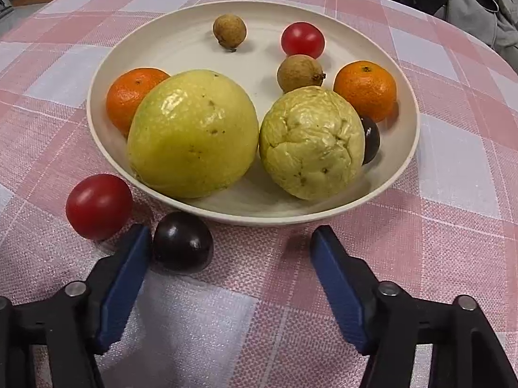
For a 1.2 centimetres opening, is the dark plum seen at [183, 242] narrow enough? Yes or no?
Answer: no
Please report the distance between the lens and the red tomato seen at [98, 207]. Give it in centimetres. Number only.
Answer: 10.9
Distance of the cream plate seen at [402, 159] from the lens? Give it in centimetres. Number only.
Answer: 12.2
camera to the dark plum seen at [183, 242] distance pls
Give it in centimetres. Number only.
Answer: 10.4
